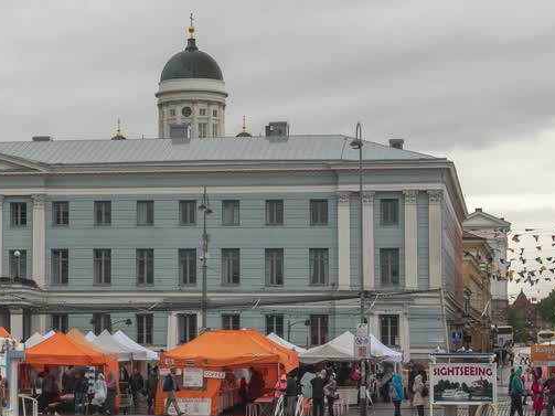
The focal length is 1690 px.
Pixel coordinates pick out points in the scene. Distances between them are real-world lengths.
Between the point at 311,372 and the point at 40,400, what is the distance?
36.4ft

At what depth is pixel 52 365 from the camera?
62.8 metres

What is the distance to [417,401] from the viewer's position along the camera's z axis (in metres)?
58.1

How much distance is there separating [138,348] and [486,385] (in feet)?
56.2

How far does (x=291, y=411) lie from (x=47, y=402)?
31.5ft

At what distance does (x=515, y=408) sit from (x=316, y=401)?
7.03 m

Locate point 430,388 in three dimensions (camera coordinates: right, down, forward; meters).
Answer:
(4.68, 5.52, 51.74)

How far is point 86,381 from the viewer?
5926 cm

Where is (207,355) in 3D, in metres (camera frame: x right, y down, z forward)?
(-2.27, 4.82, 55.22)

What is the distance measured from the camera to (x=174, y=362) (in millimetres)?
56313

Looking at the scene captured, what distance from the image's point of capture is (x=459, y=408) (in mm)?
51822

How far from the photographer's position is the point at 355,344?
197 ft

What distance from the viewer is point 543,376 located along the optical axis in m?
58.6

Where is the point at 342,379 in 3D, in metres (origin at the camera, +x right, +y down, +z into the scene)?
(2.69, 7.05, 69.94)

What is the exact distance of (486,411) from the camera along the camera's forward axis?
5161 cm

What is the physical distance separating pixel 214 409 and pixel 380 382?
541 inches

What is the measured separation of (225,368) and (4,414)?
1501 cm

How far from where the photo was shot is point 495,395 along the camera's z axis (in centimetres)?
5144
